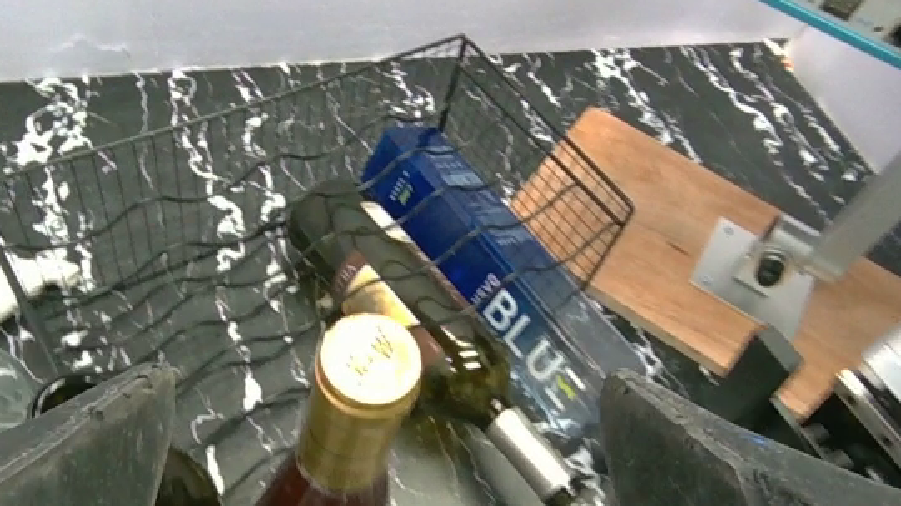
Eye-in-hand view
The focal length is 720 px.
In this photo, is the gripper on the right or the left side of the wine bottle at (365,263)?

Right.

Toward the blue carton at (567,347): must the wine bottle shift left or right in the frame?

Right.

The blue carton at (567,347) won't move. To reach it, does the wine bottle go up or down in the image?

Down.

